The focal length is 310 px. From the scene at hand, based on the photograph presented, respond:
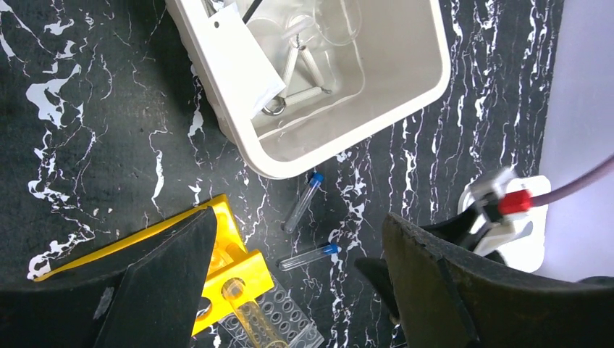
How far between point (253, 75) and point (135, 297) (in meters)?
0.282

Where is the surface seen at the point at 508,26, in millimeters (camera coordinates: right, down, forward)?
(375, -272, 559)

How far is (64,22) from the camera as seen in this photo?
0.266 m

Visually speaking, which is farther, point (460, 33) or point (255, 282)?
point (460, 33)

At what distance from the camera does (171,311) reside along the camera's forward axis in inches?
3.94

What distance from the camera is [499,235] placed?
0.826 ft

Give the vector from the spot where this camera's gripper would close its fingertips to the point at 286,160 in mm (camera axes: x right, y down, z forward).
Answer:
(-8, -30, 76)

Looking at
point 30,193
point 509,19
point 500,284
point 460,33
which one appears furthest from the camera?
point 509,19

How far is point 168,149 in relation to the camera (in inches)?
12.52

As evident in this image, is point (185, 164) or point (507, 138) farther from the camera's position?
point (507, 138)

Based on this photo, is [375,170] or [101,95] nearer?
[101,95]

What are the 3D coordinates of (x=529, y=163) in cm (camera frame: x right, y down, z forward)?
(48.1, -2.9, 65.2)

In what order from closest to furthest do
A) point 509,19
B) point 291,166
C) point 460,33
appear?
point 291,166 < point 460,33 < point 509,19

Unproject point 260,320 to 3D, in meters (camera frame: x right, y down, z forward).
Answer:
(-0.028, 0.099, 0.215)

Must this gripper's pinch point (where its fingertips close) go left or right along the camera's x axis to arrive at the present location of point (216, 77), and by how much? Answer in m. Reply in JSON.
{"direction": "left", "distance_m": 0.050}

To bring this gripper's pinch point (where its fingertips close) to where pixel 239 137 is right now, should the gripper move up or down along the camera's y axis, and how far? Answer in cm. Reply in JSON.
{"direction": "up", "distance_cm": 4.4}

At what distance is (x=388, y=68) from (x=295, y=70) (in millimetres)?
110

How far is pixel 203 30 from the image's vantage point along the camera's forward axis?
0.184 meters

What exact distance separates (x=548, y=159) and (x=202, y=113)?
2.395 feet

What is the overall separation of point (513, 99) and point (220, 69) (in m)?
0.616

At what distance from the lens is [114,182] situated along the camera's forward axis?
0.299 m

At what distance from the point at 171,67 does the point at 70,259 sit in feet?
0.678

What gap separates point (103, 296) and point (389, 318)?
20.51 inches

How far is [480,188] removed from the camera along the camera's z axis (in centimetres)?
25.1

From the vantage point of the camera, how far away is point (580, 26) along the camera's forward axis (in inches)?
25.16

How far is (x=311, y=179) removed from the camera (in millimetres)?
399

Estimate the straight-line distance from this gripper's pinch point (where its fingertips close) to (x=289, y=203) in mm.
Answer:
244
